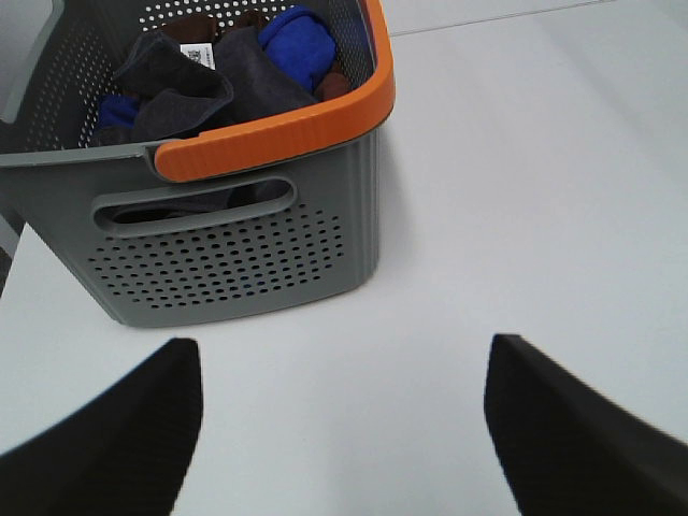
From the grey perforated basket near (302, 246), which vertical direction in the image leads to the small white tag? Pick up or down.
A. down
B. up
B. up
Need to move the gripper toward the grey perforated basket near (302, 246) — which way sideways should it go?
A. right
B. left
B. left
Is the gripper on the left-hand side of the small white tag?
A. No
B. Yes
A. No
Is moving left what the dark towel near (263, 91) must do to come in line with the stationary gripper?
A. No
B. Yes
A. No
